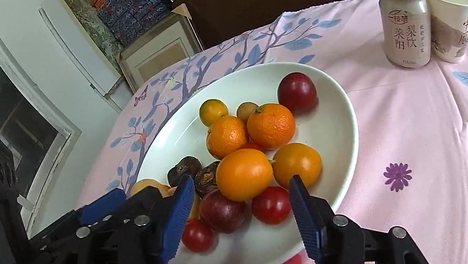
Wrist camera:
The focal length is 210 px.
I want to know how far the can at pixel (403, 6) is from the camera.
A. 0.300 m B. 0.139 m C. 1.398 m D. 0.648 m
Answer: B
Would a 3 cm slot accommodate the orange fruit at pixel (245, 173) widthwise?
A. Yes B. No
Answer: B
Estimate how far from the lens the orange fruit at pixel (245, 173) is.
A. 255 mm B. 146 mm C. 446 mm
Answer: B
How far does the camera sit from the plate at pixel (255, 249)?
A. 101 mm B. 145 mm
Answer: B
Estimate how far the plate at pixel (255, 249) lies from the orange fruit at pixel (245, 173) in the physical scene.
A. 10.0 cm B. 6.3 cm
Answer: B
